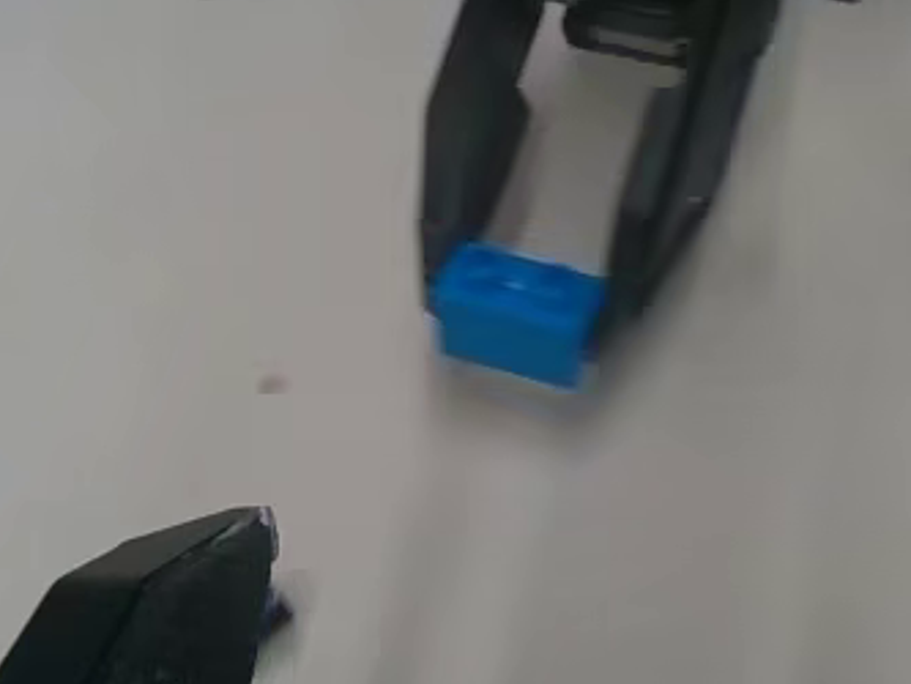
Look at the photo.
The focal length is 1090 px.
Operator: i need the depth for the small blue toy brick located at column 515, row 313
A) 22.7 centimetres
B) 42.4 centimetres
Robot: A
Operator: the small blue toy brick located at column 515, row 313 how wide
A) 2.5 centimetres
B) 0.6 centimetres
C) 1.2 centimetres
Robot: A
